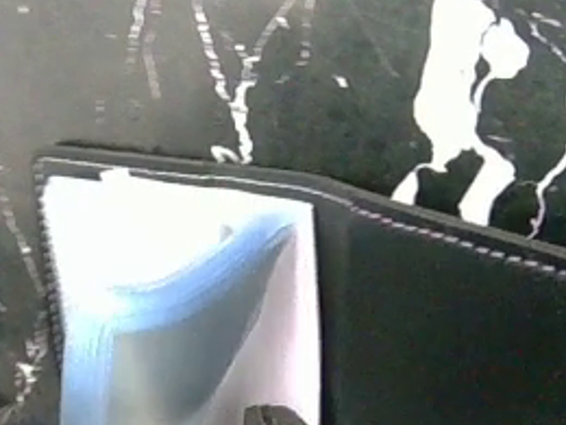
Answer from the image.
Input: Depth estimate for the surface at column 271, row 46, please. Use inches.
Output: 7in
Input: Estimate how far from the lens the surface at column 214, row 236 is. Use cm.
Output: 18cm
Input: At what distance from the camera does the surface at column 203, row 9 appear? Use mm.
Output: 179mm
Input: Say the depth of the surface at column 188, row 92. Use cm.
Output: 19cm
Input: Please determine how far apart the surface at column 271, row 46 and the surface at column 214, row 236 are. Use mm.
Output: 40mm
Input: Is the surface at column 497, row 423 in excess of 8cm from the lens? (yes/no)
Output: Yes
